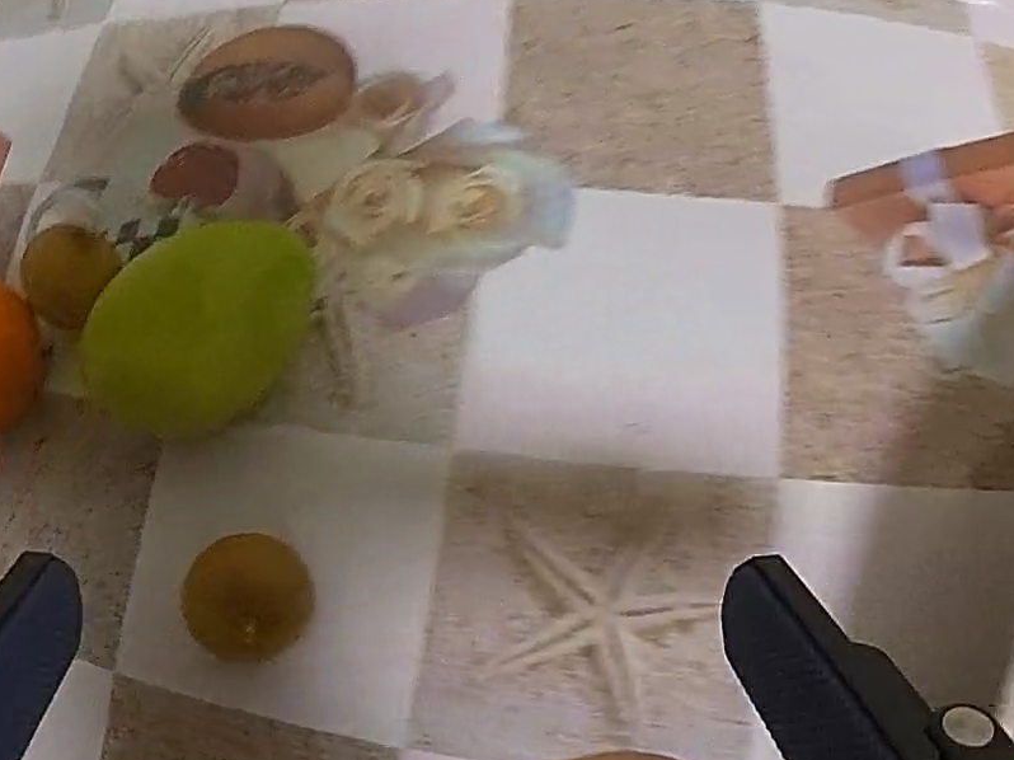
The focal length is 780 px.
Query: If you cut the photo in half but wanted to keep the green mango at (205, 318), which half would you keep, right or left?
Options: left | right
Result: left
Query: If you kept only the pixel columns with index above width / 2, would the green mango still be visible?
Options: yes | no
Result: no
